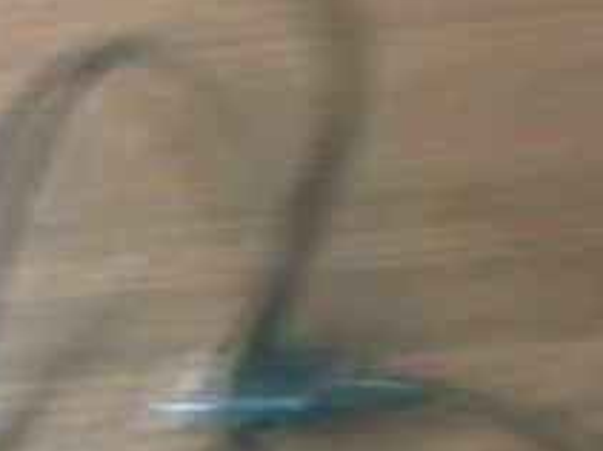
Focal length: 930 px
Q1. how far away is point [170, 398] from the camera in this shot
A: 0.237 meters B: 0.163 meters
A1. B

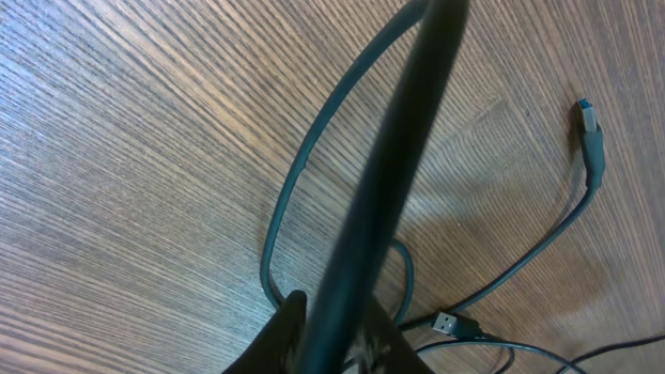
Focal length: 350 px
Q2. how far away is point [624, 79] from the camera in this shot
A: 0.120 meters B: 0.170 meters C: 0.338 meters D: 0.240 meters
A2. B

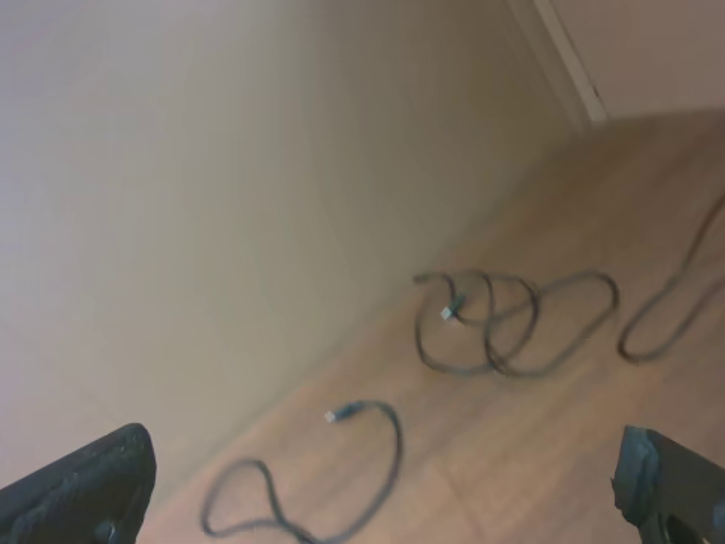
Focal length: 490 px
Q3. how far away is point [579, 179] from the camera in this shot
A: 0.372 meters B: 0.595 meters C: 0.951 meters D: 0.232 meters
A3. B

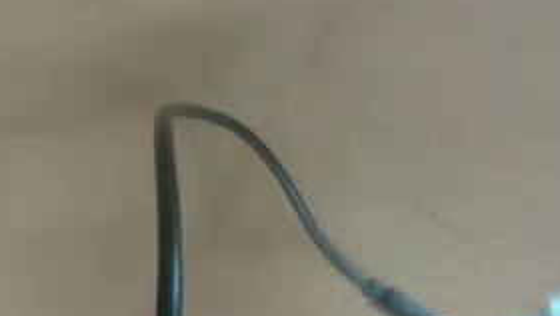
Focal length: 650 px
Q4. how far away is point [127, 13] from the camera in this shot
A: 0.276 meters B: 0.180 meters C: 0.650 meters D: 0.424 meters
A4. B

